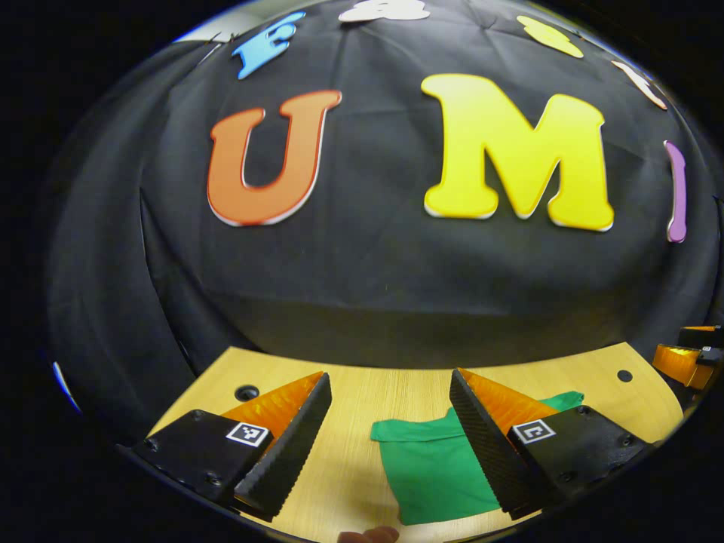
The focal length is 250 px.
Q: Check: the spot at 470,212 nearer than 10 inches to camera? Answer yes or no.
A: No
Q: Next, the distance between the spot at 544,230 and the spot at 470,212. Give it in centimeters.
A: 12.8 centimeters
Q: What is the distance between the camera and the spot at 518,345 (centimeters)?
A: 37.3 centimeters
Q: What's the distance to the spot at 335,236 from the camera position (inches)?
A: 14.5 inches
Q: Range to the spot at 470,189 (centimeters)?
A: 31.8 centimeters
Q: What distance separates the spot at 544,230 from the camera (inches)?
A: 11.6 inches
